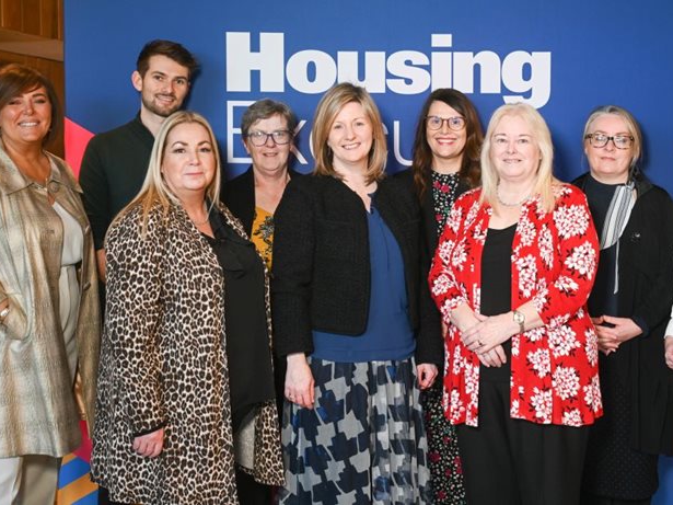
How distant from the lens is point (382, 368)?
2.79 metres

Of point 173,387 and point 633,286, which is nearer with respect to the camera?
point 173,387

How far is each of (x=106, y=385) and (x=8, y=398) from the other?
42cm

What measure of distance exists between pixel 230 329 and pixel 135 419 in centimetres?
40

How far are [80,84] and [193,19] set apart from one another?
575 mm

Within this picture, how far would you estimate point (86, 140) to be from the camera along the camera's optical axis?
3.85 meters

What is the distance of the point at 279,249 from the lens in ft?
9.34

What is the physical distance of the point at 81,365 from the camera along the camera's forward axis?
3.11 m

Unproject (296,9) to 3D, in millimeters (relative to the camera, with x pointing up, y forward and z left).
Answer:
(1040, 3701, 173)

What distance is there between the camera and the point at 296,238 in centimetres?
284

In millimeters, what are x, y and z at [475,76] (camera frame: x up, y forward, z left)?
(744, 3627, -587)

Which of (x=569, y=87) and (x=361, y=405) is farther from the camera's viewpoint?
(x=569, y=87)

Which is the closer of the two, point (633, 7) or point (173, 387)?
point (173, 387)

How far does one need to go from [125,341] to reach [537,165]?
138 centimetres

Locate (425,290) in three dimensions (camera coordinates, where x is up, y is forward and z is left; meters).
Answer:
(-0.13, 2.94, -0.30)

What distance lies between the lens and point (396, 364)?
9.24 feet

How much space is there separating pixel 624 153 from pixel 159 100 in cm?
183

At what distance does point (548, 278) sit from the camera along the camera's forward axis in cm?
261

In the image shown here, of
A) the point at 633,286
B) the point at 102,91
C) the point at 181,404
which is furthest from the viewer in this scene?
the point at 102,91

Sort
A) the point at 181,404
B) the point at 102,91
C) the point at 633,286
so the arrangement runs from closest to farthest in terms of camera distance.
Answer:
the point at 181,404, the point at 633,286, the point at 102,91

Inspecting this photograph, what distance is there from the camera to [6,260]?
9.49ft

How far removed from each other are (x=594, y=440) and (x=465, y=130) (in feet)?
4.08

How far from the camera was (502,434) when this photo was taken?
2.71 meters
